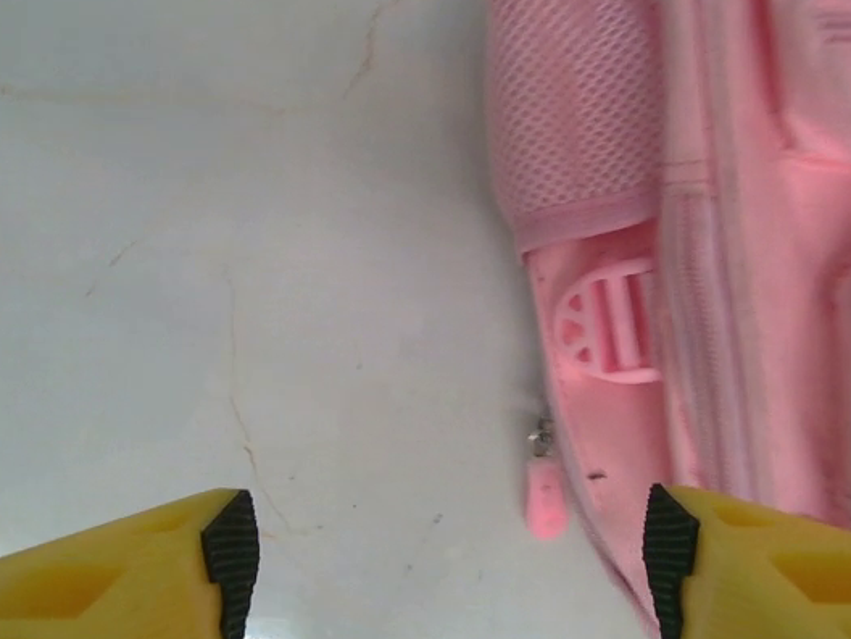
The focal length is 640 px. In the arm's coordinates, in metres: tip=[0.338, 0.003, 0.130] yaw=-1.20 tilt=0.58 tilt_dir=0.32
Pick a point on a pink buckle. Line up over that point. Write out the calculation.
Pink buckle: at (610, 325)
Going straight down, the gripper lands at: (440, 437)
Offset right in the picture ≈ 0.046 m
Offset up in the picture ≈ 0.033 m
Picture right, in the arm's axes = (cos(yaw), sin(yaw)) = (cos(-1.20), sin(-1.20)) = (0.362, -0.932)
Picture up, in the arm's axes = (-sin(yaw), cos(yaw)) = (0.932, 0.362)
Move = offset right × picture right + offset up × picture up = 0.046 × (0.362, -0.932) + 0.033 × (0.932, 0.362) = (0.047, -0.031) m
Target = tip + move = (0.338, 0.003) + (0.047, -0.031) = (0.385, -0.028) m
Distance to move = √(0.047² + (-0.031)²) = 0.056 m
Lined up before the move (within 0.02 m)? 0.056 ≥ 0.02, so no
